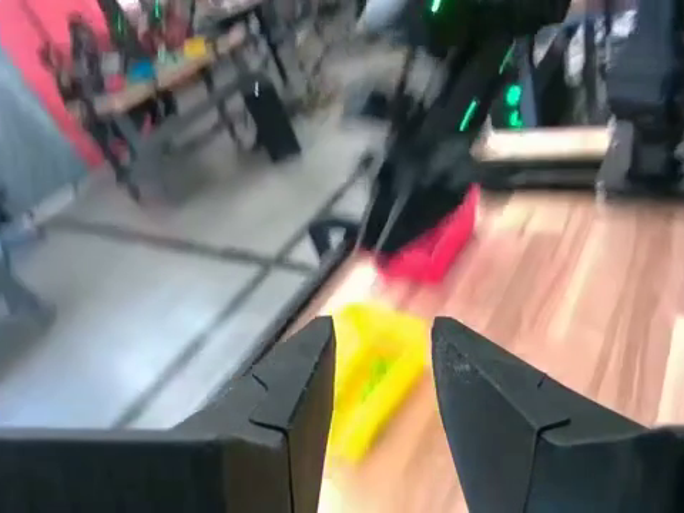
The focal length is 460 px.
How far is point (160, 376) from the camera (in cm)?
202.5
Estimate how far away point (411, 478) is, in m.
0.40
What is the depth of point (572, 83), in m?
2.27
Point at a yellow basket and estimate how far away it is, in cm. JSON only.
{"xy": [382, 337], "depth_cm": 51.3}
